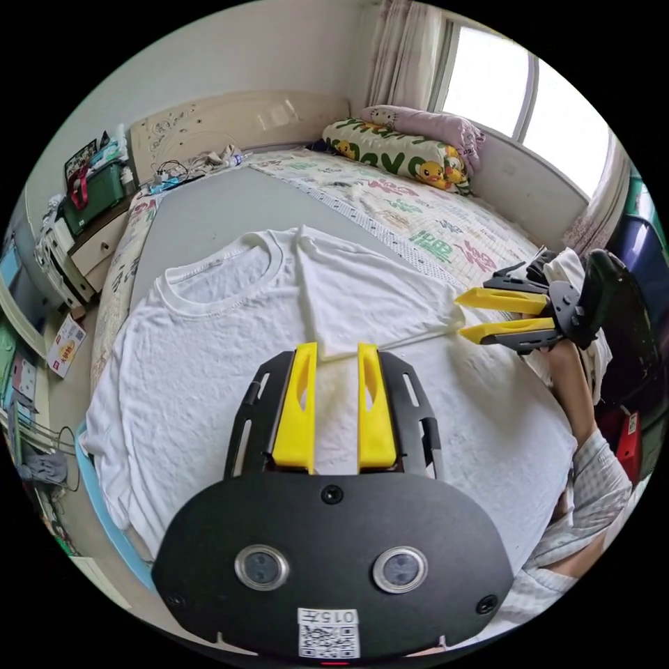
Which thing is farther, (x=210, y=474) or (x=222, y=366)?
(x=222, y=366)

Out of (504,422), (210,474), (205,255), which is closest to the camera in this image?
(210,474)

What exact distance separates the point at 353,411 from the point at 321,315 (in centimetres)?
15.9

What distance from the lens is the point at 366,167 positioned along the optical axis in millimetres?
1085

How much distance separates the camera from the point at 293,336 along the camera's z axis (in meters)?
0.290

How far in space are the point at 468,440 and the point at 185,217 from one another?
1.025 m

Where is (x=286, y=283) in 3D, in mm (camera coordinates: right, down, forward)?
(-93, -108, 347)

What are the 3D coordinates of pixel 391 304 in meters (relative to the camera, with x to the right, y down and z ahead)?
(0.101, -0.066, 0.343)

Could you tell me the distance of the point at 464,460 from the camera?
20.5cm

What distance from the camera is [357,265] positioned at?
39.5 centimetres

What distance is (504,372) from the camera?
0.283m

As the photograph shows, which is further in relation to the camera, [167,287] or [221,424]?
[167,287]

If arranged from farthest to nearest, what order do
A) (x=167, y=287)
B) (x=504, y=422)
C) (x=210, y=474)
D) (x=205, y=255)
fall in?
(x=205, y=255) → (x=167, y=287) → (x=504, y=422) → (x=210, y=474)

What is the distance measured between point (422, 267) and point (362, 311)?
23.2cm

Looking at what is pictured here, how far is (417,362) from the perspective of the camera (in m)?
0.280

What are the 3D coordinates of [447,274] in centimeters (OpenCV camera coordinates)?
(28.5, -16.9, 43.6)

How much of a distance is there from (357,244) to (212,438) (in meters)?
0.479

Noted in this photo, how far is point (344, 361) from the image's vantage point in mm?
275

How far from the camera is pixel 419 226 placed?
1.903 feet

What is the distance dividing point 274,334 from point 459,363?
302mm

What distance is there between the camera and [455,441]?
219 mm

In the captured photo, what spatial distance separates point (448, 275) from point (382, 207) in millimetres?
402

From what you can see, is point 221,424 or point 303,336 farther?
point 303,336
